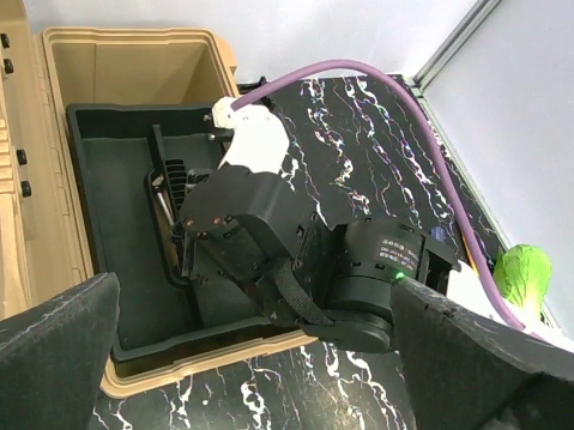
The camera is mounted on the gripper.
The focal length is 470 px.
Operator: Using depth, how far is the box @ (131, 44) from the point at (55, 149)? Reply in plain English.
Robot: I'd say 20.1 centimeters.
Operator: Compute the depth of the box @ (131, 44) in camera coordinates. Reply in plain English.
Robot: Depth: 60.3 centimeters.
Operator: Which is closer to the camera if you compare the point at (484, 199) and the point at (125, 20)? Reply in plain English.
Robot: Going with the point at (125, 20).
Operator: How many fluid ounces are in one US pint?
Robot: There are 16 US fluid ounces in one US pint.
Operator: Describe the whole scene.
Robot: A black and white robot arm with something purple curving above it reaches over an open tan container with a dark tray inside. They are on a black surface with white marble-like veins, beside pale walls. Something bright green and crinkled is at the right, and dark gripper fingers show at the lower left and right.
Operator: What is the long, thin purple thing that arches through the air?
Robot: A cable or hose
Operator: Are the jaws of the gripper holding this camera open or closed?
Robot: Open
